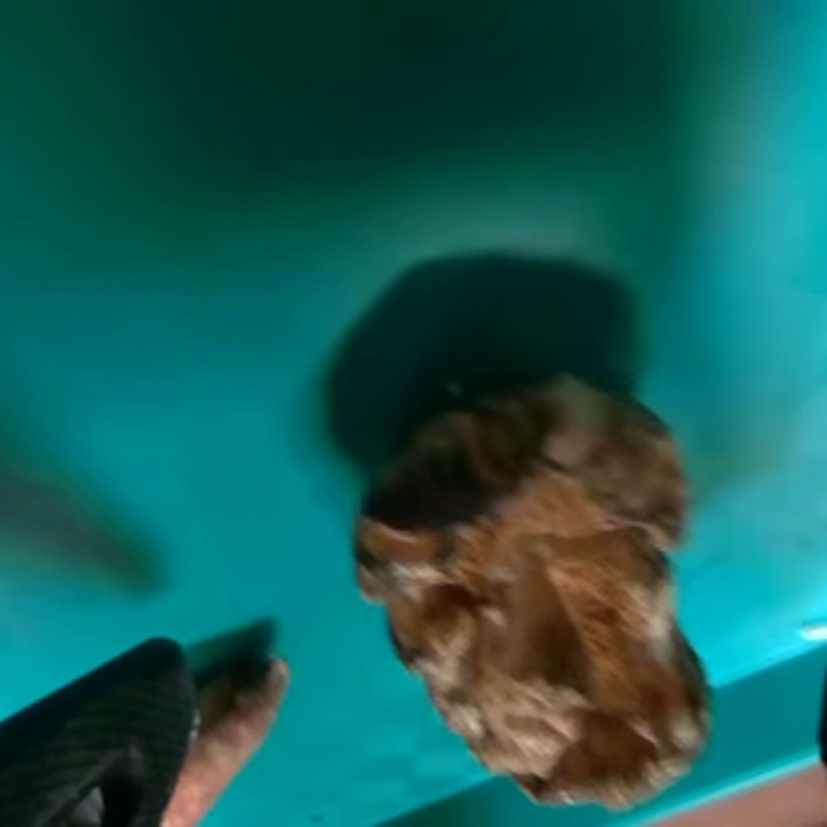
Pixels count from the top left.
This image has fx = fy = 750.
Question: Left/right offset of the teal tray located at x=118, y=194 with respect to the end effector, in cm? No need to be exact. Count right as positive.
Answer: -3

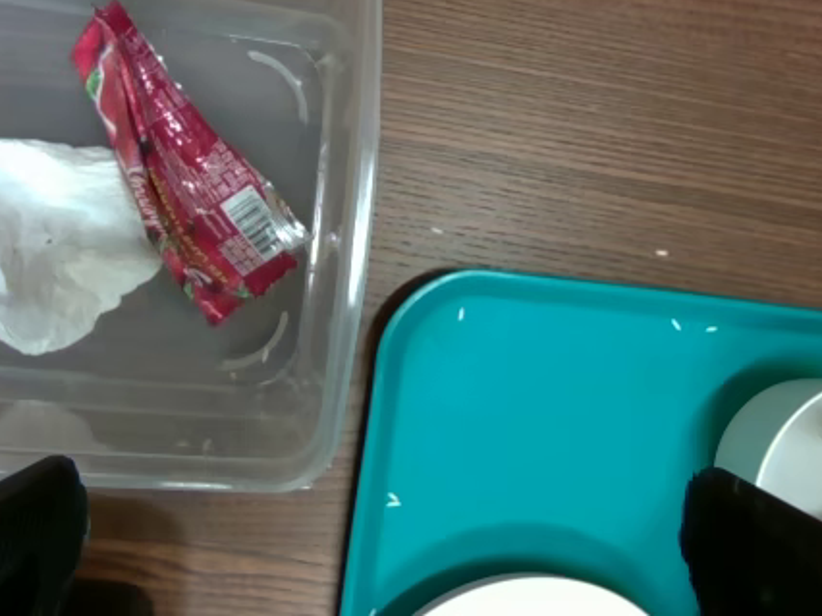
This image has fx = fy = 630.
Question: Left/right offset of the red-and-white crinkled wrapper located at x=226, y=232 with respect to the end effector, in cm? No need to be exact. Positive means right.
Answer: -7

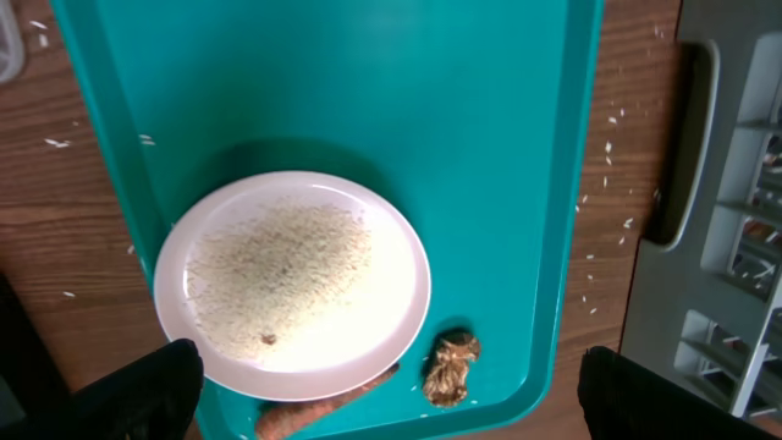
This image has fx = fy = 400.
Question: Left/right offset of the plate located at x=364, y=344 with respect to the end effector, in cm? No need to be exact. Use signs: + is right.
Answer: -2

